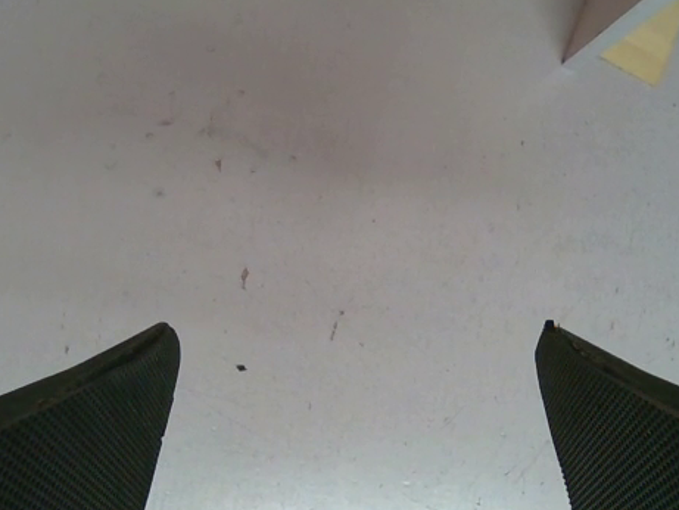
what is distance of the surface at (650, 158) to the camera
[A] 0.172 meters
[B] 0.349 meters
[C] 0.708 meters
B
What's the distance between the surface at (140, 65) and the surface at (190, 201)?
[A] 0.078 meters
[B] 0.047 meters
A
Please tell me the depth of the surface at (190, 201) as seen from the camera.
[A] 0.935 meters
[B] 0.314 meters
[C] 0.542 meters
B
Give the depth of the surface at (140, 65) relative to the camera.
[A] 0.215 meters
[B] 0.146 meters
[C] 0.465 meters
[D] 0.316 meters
D
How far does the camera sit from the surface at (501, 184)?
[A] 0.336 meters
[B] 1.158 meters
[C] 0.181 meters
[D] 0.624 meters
A
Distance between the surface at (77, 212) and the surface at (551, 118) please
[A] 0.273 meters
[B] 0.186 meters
A
